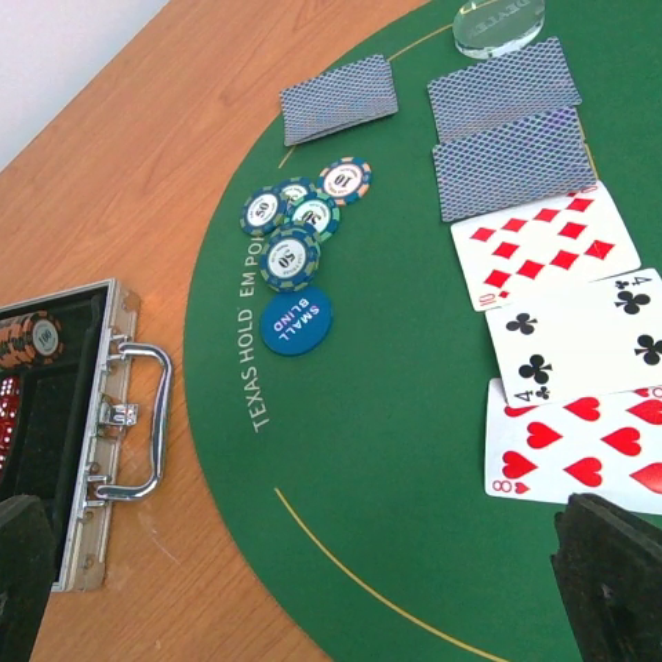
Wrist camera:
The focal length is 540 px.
Input: Going 14cm along the direction the fingers point: short of the blue disc located at (295, 320) still?
Output: yes
